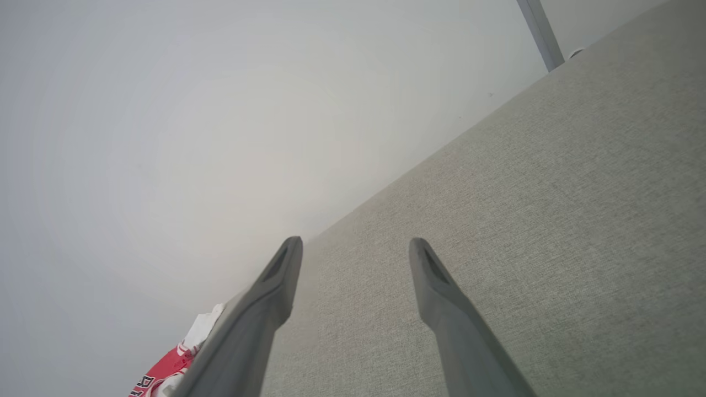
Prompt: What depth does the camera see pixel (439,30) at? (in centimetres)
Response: 45.6 cm

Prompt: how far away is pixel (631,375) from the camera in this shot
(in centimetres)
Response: 12.3 cm

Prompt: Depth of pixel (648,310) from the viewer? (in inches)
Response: 5.2 in

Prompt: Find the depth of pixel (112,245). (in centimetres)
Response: 74.1 cm

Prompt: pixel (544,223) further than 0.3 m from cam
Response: No

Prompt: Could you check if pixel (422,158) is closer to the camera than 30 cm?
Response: No

